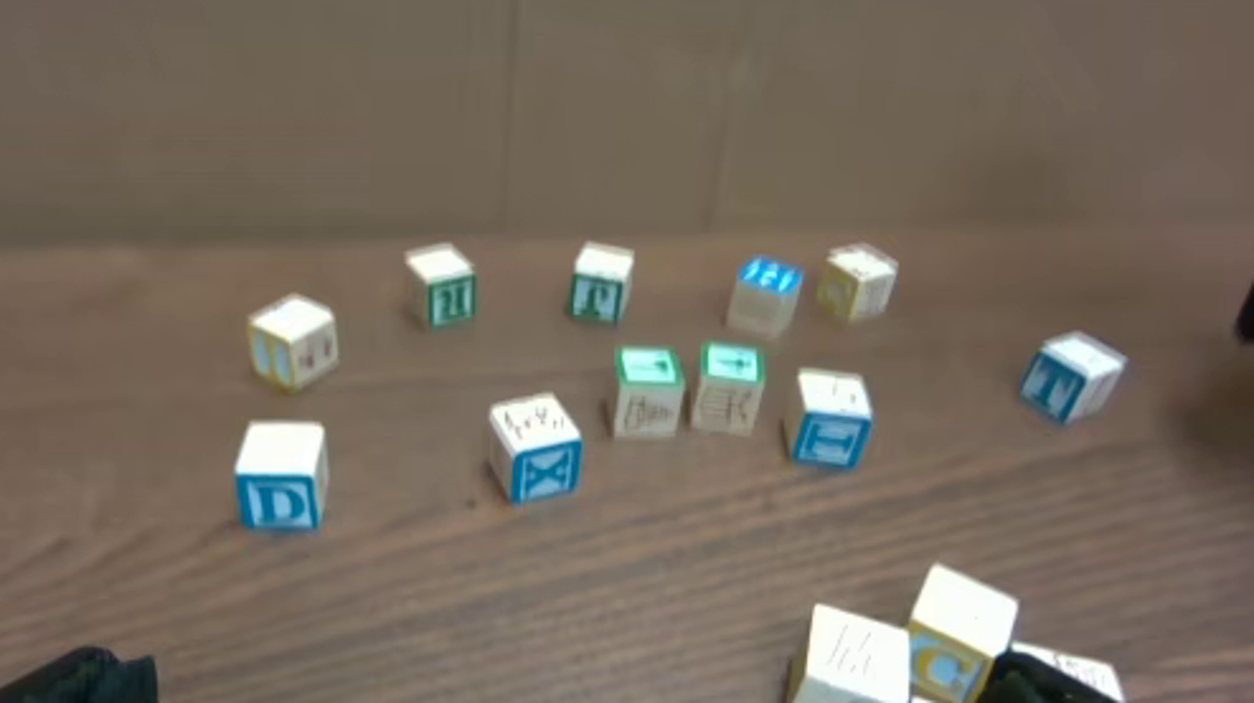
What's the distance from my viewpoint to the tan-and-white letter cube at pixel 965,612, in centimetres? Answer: about 27.4 cm
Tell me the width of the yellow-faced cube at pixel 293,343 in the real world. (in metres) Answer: about 0.045 m
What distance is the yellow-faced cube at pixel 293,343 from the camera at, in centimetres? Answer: about 38.2 cm
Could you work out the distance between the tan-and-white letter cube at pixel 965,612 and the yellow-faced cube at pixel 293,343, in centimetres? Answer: about 29.5 cm
